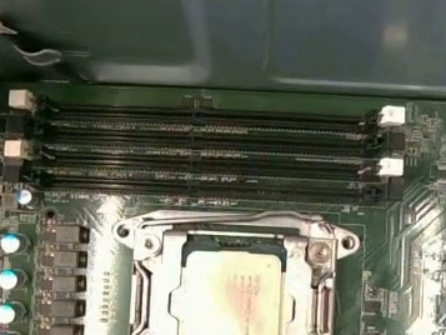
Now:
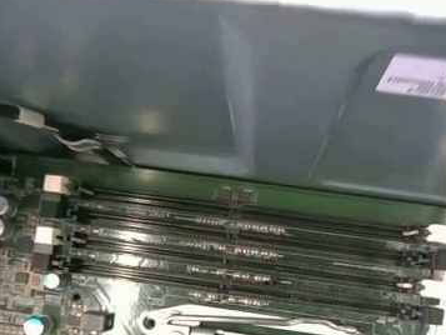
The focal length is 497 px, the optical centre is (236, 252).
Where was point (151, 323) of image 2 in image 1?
[125, 231]
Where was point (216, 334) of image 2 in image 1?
[189, 234]
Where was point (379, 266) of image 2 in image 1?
[339, 158]
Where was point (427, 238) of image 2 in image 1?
[381, 121]
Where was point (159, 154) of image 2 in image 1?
[119, 63]
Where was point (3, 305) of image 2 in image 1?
out of view
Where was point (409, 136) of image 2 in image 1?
out of view
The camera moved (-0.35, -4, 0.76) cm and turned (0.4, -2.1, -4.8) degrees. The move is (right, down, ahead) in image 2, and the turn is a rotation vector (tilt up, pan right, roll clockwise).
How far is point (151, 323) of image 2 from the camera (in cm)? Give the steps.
Match in image 1: (125, 231)
Lens distortion: small
Without the rotation = (125, 231) rotated by (-0.4, 2.1, 4.8) degrees = (146, 226)
Parallax in y = 226 − 323 = -97 px
Pixels from centre = 226 − 252 = -26 px
Depth = (focal length × move down − pixels from centre × move ahead) ÷ parallax = (497 × (-4) − (-26) × 0.76) ÷ (-97) = (-1988 − (-19.76)) ÷ (-97) = -1968.24 ÷ (-97) = 20.3 cm
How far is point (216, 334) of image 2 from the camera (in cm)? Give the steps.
Match in image 1: (189, 234)
Lens distortion: small
Without the rotation = (189, 234) rotated by (-0.4, 2.1, 4.8) degrees = (209, 234)
Parallax in y = 234 − 334 = -100 px
Pixels from centre = 234 − 252 = -18 px
Depth = (focal length × move down − pixels from centre × move ahead) ÷ parallax = (497 × (-4) − (-18) × 0.76) ÷ (-100) = (-1988 − (-13.68)) ÷ (-100) = -1974.32 ÷ (-100) = 19.7 cm
